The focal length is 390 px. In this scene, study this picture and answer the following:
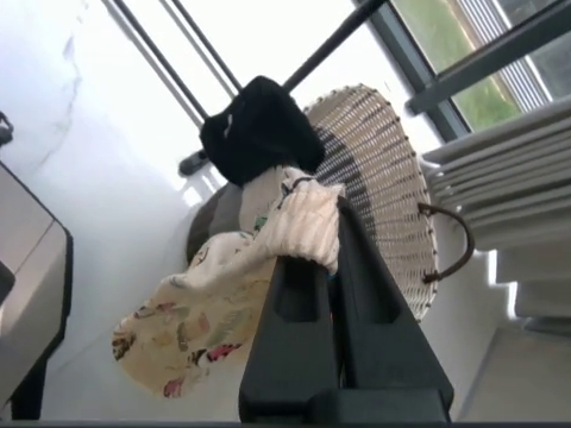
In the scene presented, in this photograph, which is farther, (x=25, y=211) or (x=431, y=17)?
(x=431, y=17)

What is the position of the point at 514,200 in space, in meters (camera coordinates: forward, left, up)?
(1.260, -0.755, 0.046)

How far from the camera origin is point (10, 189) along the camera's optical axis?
0.566 meters

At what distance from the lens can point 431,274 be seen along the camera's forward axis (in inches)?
27.95

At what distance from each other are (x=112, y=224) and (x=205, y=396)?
45.4cm

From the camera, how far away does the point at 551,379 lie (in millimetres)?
1242

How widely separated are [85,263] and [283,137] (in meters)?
0.543

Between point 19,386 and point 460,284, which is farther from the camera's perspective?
point 460,284

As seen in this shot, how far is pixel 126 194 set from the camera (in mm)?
884

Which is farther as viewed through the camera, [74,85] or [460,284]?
[460,284]

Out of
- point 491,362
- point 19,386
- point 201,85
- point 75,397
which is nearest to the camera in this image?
point 19,386

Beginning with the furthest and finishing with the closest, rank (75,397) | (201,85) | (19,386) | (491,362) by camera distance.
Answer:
(491,362)
(201,85)
(75,397)
(19,386)

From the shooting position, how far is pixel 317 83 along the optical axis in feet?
3.958

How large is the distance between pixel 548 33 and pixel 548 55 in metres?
0.146

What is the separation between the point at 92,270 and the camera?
823 mm

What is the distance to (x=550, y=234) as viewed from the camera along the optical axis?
1235 millimetres

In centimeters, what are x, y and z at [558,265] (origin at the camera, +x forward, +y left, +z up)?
(130.5, -93.7, -17.8)

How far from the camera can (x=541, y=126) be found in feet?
3.599

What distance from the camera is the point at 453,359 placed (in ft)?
4.365

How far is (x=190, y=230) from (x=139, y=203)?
0.132 meters

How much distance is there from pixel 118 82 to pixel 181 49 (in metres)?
0.199

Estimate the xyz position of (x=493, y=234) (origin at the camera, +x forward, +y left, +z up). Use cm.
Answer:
(136.3, -73.9, -7.4)

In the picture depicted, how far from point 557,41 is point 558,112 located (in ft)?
0.792
